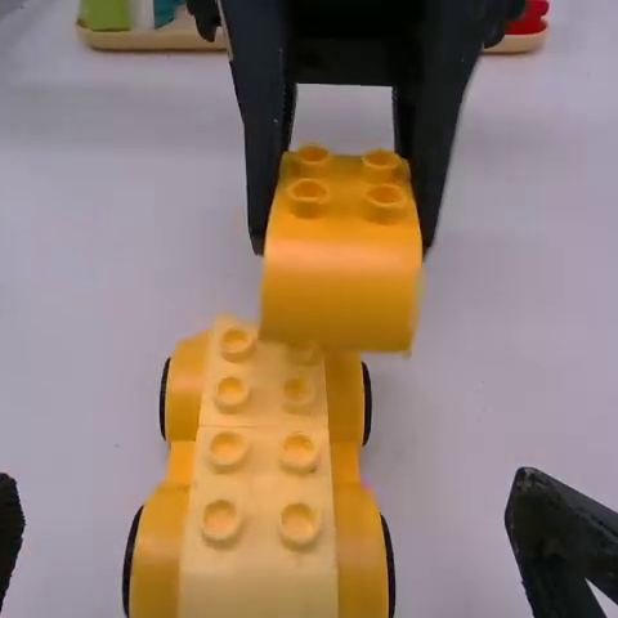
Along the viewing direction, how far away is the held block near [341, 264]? Approximately 10.0 cm
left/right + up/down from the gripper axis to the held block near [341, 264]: Right by 1.6 cm, up by 3.8 cm
